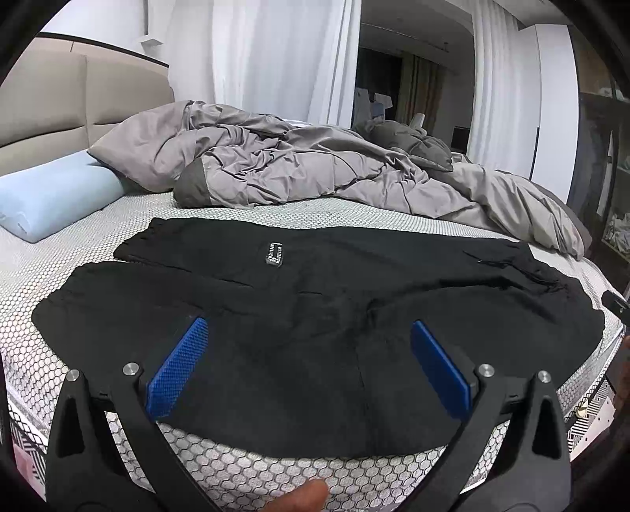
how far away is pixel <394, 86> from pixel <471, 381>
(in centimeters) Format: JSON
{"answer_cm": 486.1}
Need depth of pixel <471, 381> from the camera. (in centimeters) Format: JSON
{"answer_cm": 6.0}
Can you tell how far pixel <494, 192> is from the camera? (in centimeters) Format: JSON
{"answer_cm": 60.2}
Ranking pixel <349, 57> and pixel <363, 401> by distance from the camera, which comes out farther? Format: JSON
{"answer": "pixel <349, 57>"}
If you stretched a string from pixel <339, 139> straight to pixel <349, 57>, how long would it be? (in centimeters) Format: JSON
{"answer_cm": 136.8}
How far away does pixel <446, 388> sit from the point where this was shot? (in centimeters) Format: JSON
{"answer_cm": 7.0}
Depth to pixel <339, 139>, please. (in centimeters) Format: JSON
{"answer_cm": 73.0}
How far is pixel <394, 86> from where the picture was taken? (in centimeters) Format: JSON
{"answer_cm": 350.6}
